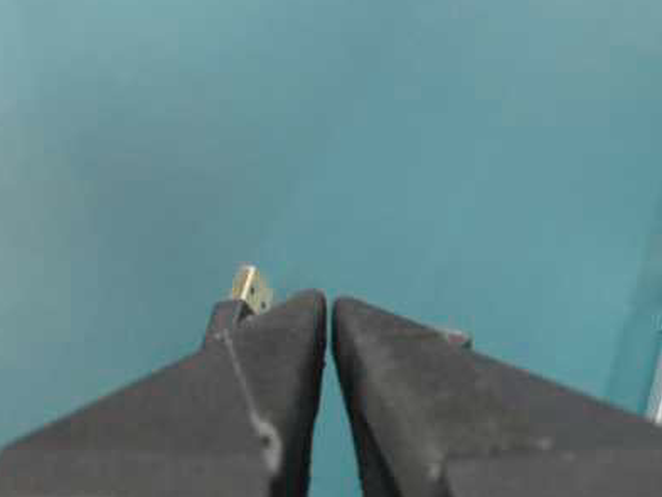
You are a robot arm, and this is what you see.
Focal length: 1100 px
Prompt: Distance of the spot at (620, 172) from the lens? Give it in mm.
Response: Approximately 346 millimeters.

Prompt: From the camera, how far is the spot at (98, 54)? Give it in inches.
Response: About 12.7 inches.

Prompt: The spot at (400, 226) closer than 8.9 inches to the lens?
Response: No.

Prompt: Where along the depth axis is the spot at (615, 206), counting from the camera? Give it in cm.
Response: Roughly 33.5 centimeters from the viewpoint.

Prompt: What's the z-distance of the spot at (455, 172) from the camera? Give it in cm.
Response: It's about 32.8 centimeters away.

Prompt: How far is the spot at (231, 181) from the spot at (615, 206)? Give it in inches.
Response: Close to 4.7 inches.

